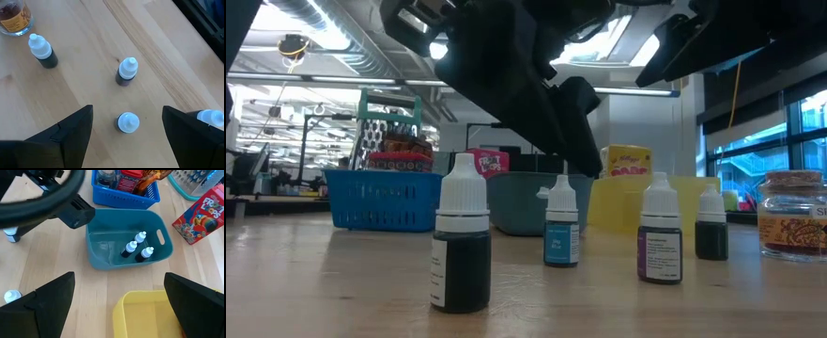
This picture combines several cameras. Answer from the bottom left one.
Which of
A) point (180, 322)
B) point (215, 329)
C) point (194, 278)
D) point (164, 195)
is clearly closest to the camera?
point (215, 329)

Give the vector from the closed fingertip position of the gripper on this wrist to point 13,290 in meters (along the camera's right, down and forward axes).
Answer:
(-0.134, 0.030, 0.081)

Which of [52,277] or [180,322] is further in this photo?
[52,277]

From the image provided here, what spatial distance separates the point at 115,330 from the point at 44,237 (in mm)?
203

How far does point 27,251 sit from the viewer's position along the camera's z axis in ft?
0.837

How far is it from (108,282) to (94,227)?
0.109 metres

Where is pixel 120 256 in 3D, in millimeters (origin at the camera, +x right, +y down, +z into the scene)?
(16, 5, 305)

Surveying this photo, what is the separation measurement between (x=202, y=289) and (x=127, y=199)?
283 mm

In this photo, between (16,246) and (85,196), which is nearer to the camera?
(16,246)

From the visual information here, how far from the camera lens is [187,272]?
345mm

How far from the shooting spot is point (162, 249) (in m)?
0.302

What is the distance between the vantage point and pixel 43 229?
28.1cm

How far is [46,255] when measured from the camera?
10.34 inches

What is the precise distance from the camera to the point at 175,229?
393mm

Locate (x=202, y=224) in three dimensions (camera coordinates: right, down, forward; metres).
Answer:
(0.199, -0.066, 0.337)

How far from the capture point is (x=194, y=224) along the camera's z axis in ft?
1.153

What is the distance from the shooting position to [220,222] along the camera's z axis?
1.020 ft

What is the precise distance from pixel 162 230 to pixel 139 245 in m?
0.055

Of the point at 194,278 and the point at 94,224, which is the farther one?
the point at 194,278

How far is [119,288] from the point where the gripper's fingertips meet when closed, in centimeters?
17.5

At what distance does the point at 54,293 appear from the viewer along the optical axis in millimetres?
72

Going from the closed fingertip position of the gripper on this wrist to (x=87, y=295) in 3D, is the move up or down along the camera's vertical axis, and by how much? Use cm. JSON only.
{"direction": "down", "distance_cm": 5.2}

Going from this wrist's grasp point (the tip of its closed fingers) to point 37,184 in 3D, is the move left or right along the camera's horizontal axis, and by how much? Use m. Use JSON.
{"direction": "left", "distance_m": 0.090}

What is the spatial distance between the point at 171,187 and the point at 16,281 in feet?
1.581

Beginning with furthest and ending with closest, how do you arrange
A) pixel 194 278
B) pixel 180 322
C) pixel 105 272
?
pixel 194 278, pixel 105 272, pixel 180 322

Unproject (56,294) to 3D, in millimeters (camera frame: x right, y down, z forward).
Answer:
(-28, 20, 75)

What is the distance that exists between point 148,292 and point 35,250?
200 millimetres
